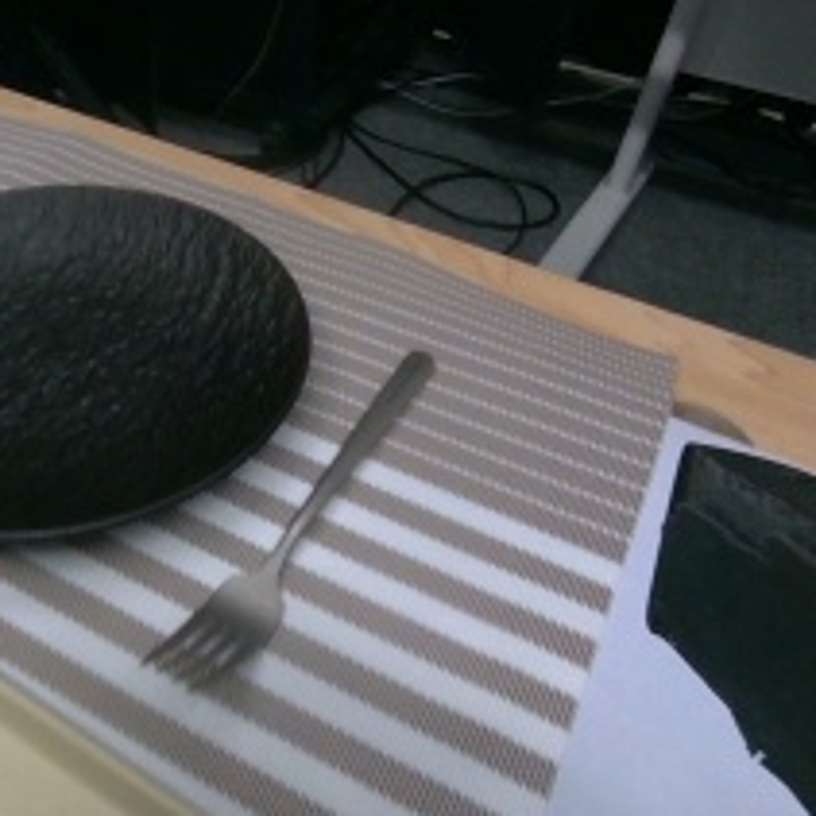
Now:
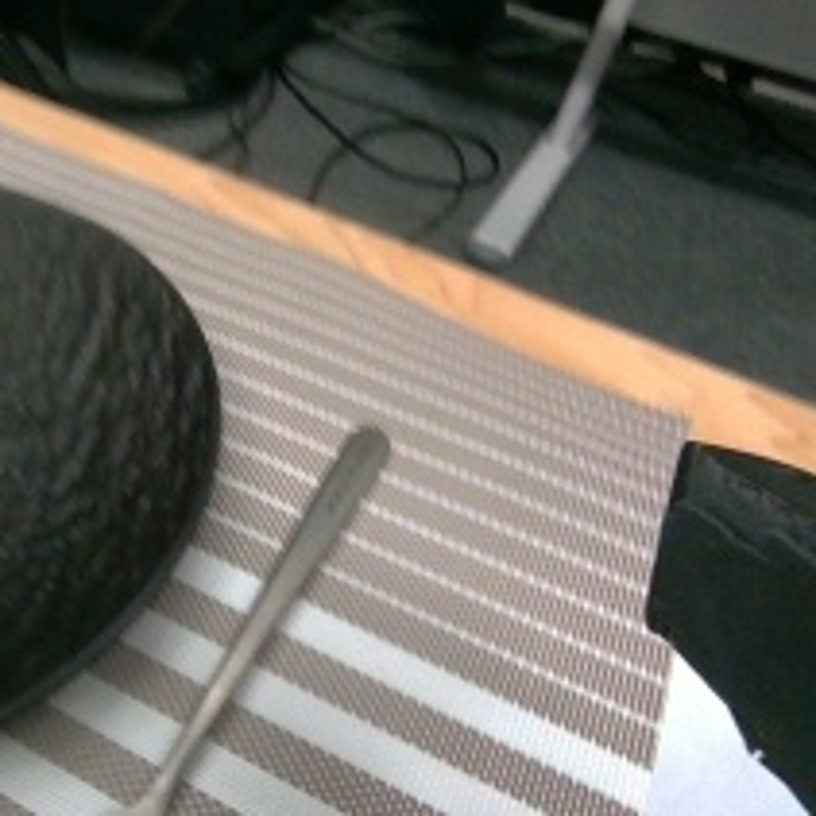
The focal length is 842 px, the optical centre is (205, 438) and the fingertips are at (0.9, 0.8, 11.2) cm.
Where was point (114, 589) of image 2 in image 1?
[238, 441]
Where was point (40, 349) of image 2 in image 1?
[178, 299]
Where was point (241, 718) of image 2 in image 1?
[327, 526]
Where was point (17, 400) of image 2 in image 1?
[164, 331]
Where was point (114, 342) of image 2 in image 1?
[231, 292]
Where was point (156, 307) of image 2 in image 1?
[261, 269]
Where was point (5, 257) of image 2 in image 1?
[149, 239]
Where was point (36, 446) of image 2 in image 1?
[179, 359]
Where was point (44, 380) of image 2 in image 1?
[183, 318]
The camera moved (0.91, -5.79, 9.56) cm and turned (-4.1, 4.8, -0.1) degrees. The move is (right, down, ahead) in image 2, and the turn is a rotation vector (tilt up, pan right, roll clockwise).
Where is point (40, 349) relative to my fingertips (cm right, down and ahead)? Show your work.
Match in image 1: (178, 299)
Lens distortion: small
With the camera's turn undone = (178, 299) rotated by (4.1, -4.8, 0.1) degrees = (106, 235)
Disparity in y = 235 - 349 = -114 px
Pixels from centre = 235 - 438 = -203 px
Depth = (focal length * move down - pixels from centre * move ahead) / disparity = (842 * (-5.79) - (-203) * 9.56) / (-114) = (-4875.18 - (-1940.68)) / (-114) = -2934.5 / (-114) = 25.7 cm
Right of the camera = (x - centre x) * depth / focal length = (40 - 205) * 25.7 / 842 = -5.0 cm
Down from the camera = (y - centre y) * depth / focal length = (349 - 438) * 25.7 / 842 = -2.7 cm
From the fingertips = (right, down, depth) - fingertips = (-5.0, -2.7, 25.7) - (0.9, 0.8, 11.2) = (-5.9, -3.5, 14.5) cm
If I closed now, would that point be between the fingertips? no
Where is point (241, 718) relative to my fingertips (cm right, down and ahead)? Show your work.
Match in image 1: (327, 526)
Lens distortion: small
With the camera's turn undone = (327, 526) rotated by (4.1, -4.8, 0.1) degrees = (255, 465)
Disparity in y = 465 - 718 = -253 px
Pixels from centre = 465 - 438 = 27 px
Depth = (focal length * move down - pixels from centre * move ahead) / disparity = (842 * (-5.79) - 27 * 9.56) / (-253) = (-4875.18 - 258.12) / (-253) = -5133.3 / (-253) = 20.3 cm
Right of the camera = (x - centre x) * depth / focal length = (241 - 205) * 20.3 / 842 = 0.9 cm
Down from the camera = (y - centre y) * depth / focal length = (718 - 438) * 20.3 / 842 = 6.8 cm
From the fingertips = (right, down, depth) - fingertips = (0.9, 6.8, 20.3) - (0.9, 0.8, 11.2) = (0.0, 6.0, 9.1) cm
If I closed now, would that point be between the fingertips? no
